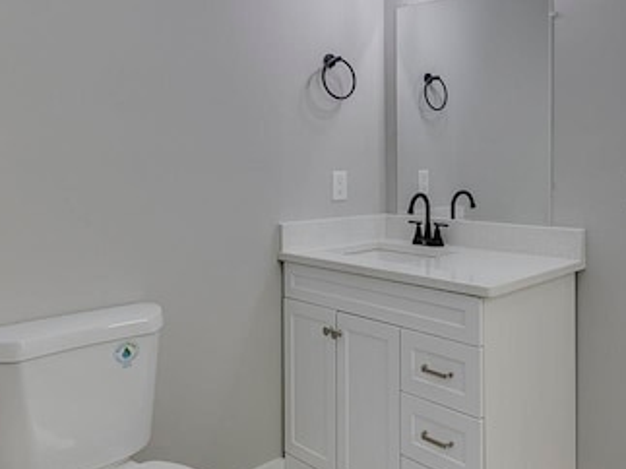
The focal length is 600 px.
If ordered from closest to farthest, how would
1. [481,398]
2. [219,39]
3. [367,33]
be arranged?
[481,398], [219,39], [367,33]

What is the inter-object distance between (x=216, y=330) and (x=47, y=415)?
601mm

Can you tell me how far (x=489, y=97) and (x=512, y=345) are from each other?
0.99m

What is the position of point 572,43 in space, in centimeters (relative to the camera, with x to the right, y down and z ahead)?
(86, -64, 183)

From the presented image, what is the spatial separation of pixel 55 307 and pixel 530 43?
66.6 inches

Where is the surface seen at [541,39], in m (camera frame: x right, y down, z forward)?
(0.79, -0.68, 1.92)

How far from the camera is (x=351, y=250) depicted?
2.37 meters

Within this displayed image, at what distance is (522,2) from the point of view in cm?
198

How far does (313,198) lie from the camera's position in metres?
2.37

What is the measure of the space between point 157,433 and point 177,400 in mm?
105

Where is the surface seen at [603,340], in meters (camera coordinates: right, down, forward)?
(0.94, 0.35, 1.83)

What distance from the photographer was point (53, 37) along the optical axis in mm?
1785

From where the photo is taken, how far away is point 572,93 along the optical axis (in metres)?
1.85

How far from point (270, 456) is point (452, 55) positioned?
166cm

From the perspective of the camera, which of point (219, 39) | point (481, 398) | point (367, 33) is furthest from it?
point (367, 33)

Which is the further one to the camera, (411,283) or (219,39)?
(219,39)

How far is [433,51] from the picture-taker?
2342mm

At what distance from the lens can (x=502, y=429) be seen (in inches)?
64.6

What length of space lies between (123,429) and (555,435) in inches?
49.3

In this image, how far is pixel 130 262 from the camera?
1.97 metres

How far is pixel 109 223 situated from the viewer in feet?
6.32

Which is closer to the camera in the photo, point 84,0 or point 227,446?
point 84,0

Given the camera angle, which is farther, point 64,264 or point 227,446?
point 227,446
